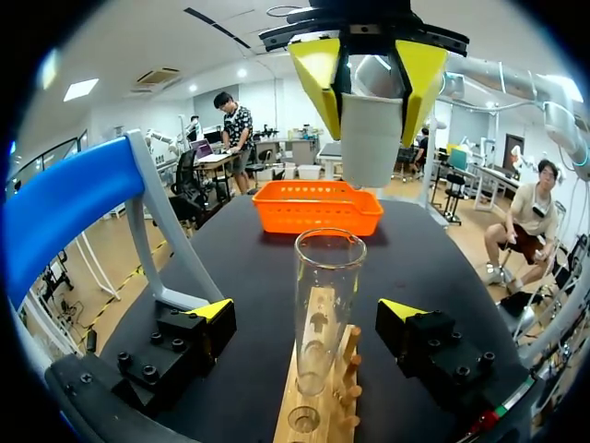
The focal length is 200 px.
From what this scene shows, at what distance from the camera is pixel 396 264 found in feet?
1.163

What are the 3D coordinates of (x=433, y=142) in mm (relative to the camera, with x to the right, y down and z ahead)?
(1483, -1009, 1716)

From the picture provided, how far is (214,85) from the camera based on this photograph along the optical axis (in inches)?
146.56

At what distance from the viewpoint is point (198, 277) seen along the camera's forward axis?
0.692ft

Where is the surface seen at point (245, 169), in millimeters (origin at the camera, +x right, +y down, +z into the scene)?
(-782, -819, 2450)

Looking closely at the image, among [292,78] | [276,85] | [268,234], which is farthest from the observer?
[276,85]

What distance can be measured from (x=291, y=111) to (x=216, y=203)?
3256 millimetres

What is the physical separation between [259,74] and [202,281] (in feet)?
17.022

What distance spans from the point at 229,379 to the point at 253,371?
0.112ft

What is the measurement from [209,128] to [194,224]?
14.823ft

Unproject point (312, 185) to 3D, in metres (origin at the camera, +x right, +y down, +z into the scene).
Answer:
(0.024, -0.125, 0.527)

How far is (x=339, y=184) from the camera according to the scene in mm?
517

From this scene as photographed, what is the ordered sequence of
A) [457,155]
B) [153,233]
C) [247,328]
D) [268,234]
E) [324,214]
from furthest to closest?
[153,233] > [457,155] > [268,234] > [324,214] > [247,328]

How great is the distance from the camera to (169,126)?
150.73 inches

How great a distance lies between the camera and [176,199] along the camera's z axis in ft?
4.044

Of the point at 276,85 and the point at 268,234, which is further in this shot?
the point at 276,85

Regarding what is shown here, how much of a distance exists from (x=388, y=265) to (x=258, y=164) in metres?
2.483

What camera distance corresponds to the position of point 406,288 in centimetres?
29.7

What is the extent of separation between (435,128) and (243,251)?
2.256m

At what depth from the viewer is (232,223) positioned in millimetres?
511

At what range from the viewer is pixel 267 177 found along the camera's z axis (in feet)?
11.947

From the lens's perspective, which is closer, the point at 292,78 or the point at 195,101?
the point at 292,78
